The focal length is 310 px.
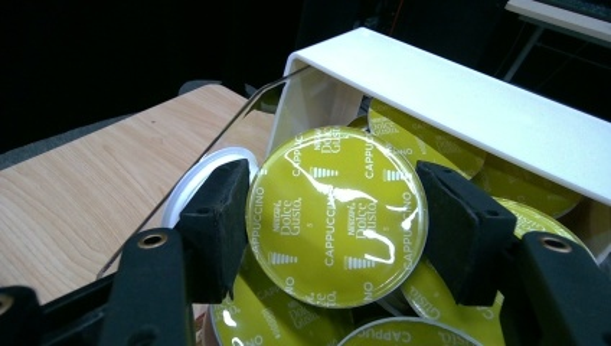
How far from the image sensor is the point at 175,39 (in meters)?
1.248

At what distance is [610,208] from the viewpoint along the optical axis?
10.3 cm

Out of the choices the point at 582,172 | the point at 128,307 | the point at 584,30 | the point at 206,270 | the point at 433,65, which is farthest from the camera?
the point at 584,30

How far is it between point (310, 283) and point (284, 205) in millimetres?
21

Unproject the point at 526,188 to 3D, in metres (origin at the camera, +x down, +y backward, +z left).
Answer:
(0.006, -0.129, -0.093)

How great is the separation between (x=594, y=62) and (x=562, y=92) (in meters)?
0.174

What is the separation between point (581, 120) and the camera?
0.133m

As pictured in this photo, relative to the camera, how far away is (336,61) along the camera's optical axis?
0.138 meters

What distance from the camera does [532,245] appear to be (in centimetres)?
6.6

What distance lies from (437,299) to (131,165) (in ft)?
1.386

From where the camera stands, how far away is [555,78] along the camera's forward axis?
1523mm

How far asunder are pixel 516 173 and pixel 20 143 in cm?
155.3

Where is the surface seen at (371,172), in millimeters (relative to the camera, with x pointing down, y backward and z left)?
(0, -83, -18)

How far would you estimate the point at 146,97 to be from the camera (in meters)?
1.340

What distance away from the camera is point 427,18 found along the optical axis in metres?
1.478

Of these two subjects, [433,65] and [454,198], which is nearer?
[454,198]

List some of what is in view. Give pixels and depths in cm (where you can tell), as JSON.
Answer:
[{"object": "yellow-green coffee capsule", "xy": [339, 231], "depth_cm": 8.1}, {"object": "white box", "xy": [461, 101], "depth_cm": 12.8}, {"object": "white round lid", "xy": [205, 176]}]

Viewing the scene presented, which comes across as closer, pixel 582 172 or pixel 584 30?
pixel 582 172
